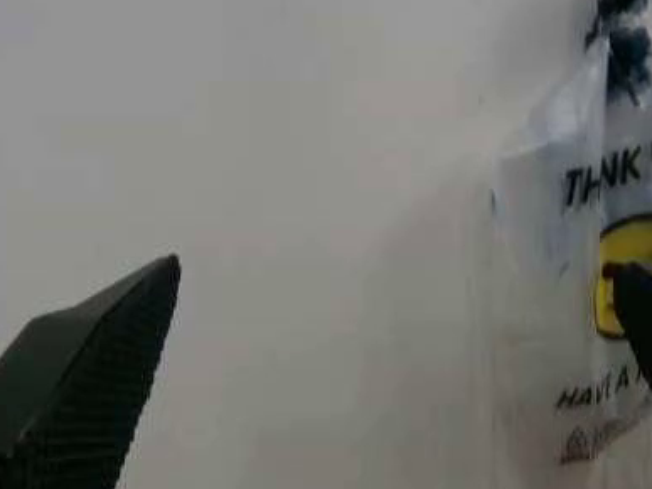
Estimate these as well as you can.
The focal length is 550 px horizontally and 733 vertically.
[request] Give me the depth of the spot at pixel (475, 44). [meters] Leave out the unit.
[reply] 0.469
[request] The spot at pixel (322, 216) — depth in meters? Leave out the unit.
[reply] 0.477
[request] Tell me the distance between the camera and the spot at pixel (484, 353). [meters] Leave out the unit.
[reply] 0.522
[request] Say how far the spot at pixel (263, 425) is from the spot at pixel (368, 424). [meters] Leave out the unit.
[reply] 0.099
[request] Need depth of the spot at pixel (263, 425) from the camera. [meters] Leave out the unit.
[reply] 0.504
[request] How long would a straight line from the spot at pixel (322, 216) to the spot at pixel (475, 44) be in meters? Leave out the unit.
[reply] 0.172
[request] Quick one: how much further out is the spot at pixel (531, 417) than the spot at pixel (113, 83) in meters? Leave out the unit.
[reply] 0.074
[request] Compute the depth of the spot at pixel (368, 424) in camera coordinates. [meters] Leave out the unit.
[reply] 0.519
